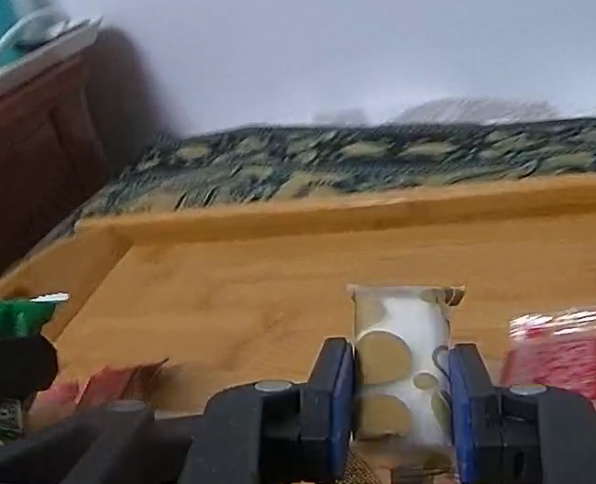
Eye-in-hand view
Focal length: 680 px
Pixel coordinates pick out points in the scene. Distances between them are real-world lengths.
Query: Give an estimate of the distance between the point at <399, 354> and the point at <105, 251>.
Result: About 30.8 cm.
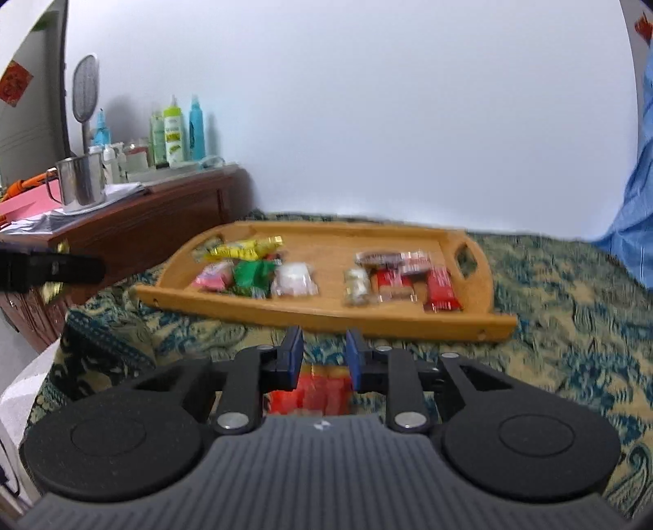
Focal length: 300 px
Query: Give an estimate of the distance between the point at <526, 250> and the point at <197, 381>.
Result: About 52.4 cm.
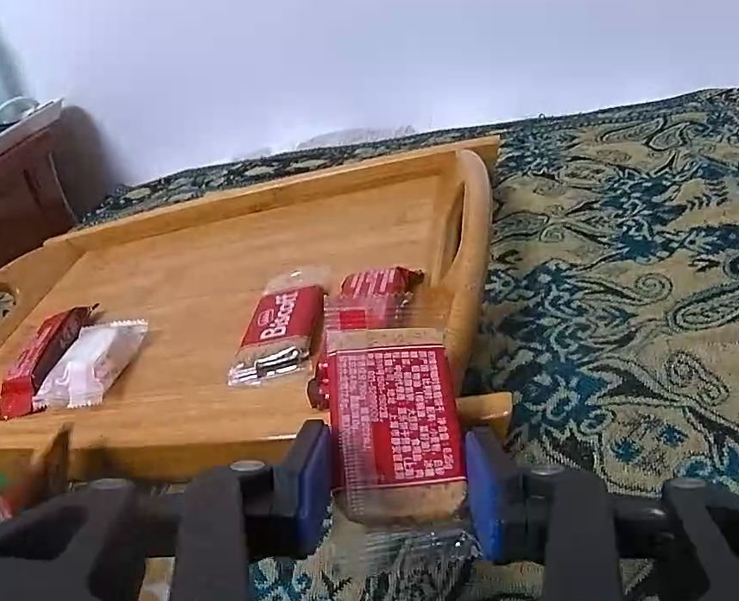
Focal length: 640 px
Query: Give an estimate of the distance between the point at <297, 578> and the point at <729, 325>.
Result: About 18.9 cm.
